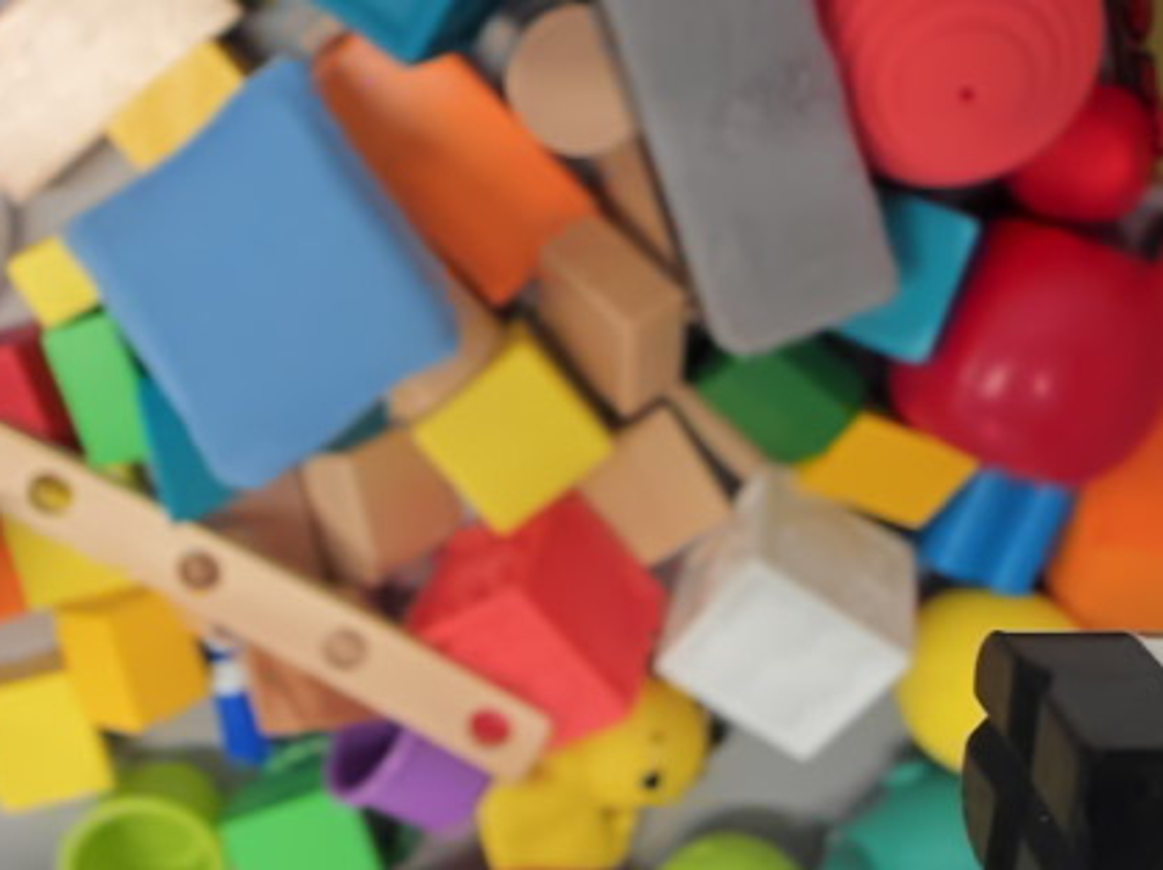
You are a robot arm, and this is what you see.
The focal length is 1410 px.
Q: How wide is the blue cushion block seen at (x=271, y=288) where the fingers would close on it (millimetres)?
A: I'd say 77 millimetres.
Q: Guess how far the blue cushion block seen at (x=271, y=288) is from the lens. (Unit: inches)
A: 14.3 inches or so.
